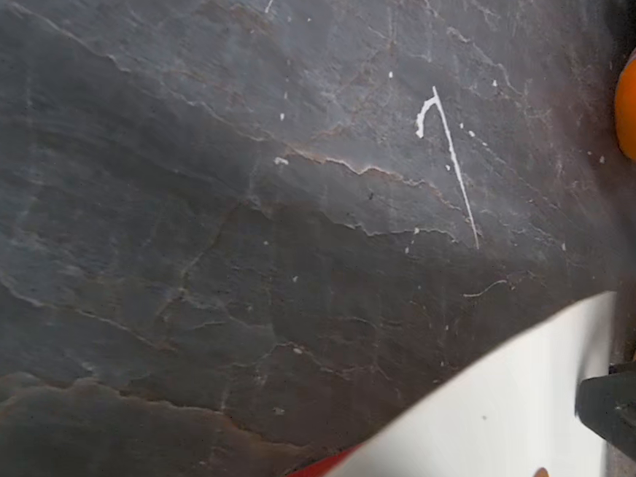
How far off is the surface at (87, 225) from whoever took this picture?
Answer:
The distance from the camera to the surface at (87, 225) is 0.141 m.
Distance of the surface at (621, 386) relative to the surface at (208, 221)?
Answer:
The distance from the surface at (208, 221) to the surface at (621, 386) is 0.152 m.
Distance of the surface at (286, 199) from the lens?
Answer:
The depth of the surface at (286, 199) is 0.172 m.
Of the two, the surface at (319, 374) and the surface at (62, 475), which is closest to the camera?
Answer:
Comparing the surface at (319, 374) with the surface at (62, 475), the nearer to the camera is the surface at (62, 475).
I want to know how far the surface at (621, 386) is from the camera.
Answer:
The camera is separated from the surface at (621, 386) by 0.158 m.
